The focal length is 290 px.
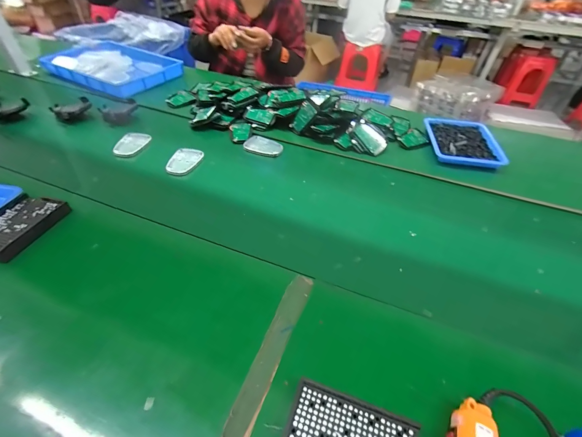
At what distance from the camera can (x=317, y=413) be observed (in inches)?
12.46

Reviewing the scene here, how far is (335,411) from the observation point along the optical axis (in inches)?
12.57

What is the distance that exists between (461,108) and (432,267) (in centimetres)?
234.5

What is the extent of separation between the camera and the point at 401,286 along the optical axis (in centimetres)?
65.8

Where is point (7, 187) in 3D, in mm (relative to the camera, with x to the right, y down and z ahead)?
(-549, -61, 552)

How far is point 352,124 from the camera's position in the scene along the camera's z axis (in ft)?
2.556

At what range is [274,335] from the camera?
396 millimetres

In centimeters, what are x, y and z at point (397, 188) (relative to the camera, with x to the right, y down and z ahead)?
(25.6, -7.2, 68.8)

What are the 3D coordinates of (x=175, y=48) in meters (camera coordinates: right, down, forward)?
(-0.669, -0.983, 1.649)

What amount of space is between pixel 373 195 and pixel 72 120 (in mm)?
887

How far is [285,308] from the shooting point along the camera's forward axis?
1.410 feet

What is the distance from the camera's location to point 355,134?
77.5 cm

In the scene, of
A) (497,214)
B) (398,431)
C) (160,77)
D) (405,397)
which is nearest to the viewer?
(398,431)

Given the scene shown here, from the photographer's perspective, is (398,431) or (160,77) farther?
(160,77)

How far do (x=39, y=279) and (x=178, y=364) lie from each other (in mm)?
264

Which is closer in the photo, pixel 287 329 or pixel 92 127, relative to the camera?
pixel 287 329

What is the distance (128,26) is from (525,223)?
238.9 centimetres

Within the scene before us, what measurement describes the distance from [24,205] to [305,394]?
1.995ft

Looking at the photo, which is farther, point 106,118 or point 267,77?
point 267,77

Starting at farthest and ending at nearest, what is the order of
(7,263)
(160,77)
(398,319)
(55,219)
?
(160,77) > (55,219) > (7,263) > (398,319)

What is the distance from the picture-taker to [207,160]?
28.47 inches

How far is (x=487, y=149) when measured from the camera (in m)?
0.777

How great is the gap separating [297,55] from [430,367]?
4.222ft
